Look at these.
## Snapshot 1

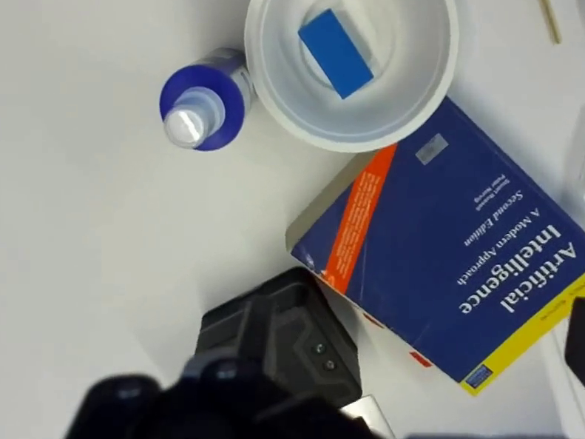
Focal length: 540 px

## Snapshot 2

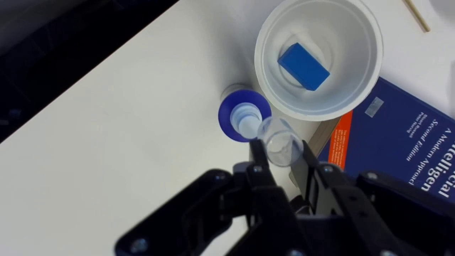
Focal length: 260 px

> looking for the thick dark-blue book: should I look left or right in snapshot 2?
right
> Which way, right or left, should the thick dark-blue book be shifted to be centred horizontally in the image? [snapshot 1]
left
